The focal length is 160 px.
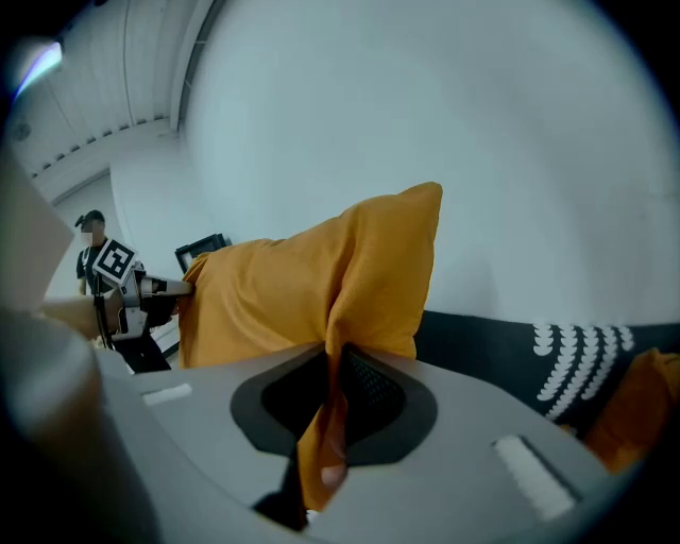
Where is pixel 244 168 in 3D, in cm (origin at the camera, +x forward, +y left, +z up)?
(58.0, 42.6, 44.3)

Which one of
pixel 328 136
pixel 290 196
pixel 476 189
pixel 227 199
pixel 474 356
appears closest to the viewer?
pixel 476 189

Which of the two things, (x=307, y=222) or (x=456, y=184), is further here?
(x=307, y=222)

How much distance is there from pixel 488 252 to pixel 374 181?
0.866ft

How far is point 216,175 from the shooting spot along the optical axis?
0.822 meters

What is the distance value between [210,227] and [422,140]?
2.020 meters

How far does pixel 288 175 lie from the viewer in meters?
0.450

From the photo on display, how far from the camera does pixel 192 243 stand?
0.867m

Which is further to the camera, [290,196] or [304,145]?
[290,196]

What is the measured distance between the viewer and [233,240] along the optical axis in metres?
1.086

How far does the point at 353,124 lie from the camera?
0.270 m

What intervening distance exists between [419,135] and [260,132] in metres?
0.531

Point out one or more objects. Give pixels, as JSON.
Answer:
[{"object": "small cushion", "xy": [638, 409]}]

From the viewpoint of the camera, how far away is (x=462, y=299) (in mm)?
300

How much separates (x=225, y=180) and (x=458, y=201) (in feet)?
3.597

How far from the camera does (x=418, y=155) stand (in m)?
0.235

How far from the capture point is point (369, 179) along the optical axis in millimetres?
314

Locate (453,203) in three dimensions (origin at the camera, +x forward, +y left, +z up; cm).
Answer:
(23.9, -19.9, 11.5)
